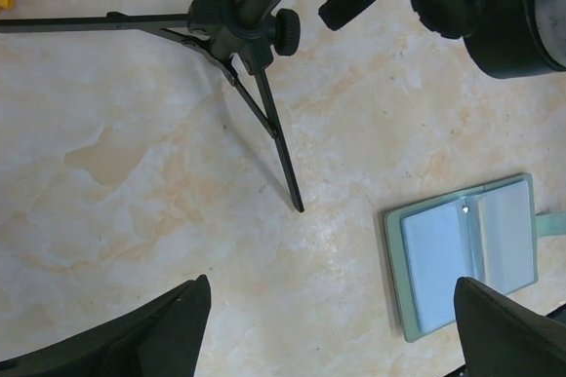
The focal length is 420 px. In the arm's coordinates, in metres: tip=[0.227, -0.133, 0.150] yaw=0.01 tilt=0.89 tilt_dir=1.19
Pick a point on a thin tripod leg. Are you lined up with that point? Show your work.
Thin tripod leg: pixel (261, 78)
Going straight down, the gripper lands at: (241, 250)
Offset right in the image ≈ -0.003 m
Offset up in the image ≈ 0.093 m
Image right, in the arm's axes = (cos(yaw), sin(yaw)) = (cos(0.01), sin(0.01)) = (1.000, 0.010)
Image up, in the arm's axes = (-sin(yaw), cos(yaw)) = (-0.010, 1.000)
Move = offset right × image right + offset up × image up = -0.003 × (1.000, 0.010) + 0.093 × (-0.010, 1.000) = (-0.004, 0.093) m
Goal = tip + move = (0.227, -0.133) + (-0.004, 0.093) = (0.223, -0.040) m
Length of the move = √((-0.004)² + 0.093²) = 0.093 m
Lined up (within 0.02 m)? 0.093 ≥ 0.02, so no
